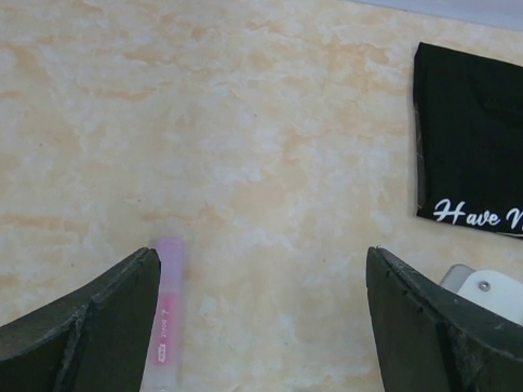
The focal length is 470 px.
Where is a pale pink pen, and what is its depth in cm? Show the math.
Position in the image: (168, 313)
Opposite edges: (160, 390), (173, 237)
Apparent size = √((173 − 160)² + (390 − 237)²) = 154 px
Actual size ≈ 11.8 cm
Distance from the camera = focal length × actual size / apparent size = 470 × 11.8 / 154 = 36.0 cm
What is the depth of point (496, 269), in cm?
43.5
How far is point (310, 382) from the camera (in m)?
0.36
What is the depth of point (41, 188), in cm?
40.0
